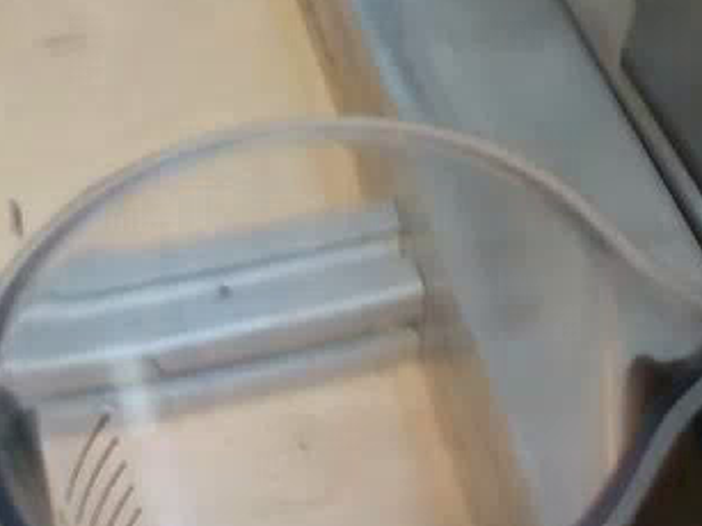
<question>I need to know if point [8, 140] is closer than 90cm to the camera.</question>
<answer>yep</answer>
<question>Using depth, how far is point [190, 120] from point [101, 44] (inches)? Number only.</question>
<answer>1.6</answer>
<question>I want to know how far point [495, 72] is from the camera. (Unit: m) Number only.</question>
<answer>0.321</answer>
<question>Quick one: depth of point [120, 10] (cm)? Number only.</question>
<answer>40.6</answer>
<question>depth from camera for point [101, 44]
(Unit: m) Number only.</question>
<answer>0.397</answer>
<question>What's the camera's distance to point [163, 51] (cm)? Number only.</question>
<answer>39.5</answer>
